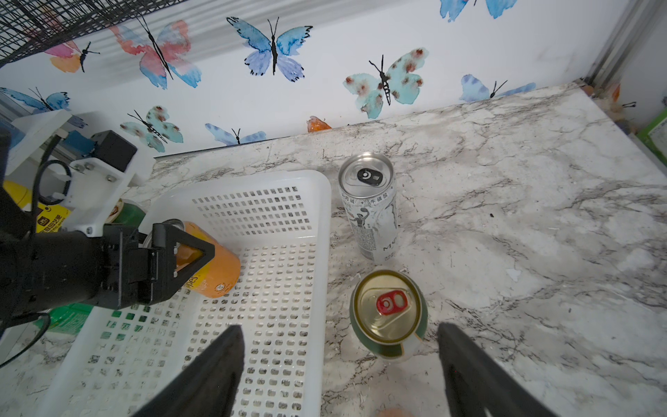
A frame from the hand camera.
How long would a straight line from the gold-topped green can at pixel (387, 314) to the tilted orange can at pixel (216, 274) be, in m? approx 0.225 m
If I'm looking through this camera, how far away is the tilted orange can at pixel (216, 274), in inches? Roughly 11.8 in.
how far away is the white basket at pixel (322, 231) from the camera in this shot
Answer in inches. Looks like 9.7 in.
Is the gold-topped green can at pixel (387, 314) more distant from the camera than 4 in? Yes.
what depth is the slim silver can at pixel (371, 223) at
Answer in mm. Close to 236 mm.
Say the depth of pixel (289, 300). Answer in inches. Its depth is about 12.5 in.
